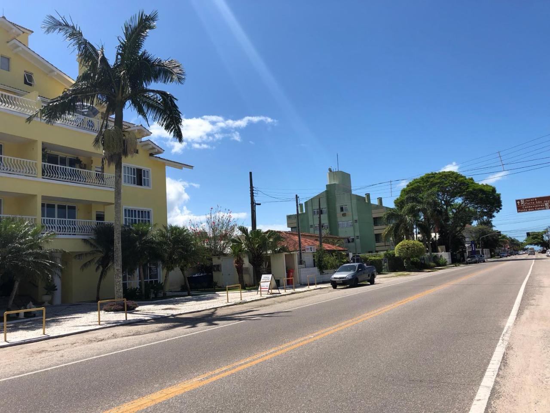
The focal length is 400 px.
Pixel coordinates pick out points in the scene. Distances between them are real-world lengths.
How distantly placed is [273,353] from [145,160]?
23.2 m

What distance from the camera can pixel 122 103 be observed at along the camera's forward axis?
17859mm

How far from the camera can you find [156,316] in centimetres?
1472

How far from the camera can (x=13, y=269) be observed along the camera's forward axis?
14.9m

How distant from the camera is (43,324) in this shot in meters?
11.9

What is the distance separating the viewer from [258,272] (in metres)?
29.2

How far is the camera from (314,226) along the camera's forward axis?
7125 cm

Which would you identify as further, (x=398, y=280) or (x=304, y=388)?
(x=398, y=280)

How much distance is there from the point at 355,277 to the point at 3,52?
2453 centimetres

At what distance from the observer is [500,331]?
864 cm

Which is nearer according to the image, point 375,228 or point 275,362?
point 275,362

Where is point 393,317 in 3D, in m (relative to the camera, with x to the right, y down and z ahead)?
(3.25, 3.03, 10.82)

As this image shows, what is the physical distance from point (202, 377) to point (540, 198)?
44.6m

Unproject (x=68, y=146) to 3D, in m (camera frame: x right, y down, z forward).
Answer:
(-11.49, -3.31, 22.02)

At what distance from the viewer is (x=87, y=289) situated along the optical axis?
22.7 metres

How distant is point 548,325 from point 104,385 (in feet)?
31.5

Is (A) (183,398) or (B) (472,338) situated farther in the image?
(B) (472,338)

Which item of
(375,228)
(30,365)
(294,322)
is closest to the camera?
(30,365)

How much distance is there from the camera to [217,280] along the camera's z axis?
3278cm

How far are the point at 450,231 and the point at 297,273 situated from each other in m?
40.5

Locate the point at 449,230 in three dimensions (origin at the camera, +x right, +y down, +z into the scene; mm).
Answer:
(27618, 3839, 62531)

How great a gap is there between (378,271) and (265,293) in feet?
80.1

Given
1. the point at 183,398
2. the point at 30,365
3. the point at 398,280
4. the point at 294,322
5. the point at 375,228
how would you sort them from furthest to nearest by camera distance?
the point at 375,228 → the point at 398,280 → the point at 294,322 → the point at 30,365 → the point at 183,398
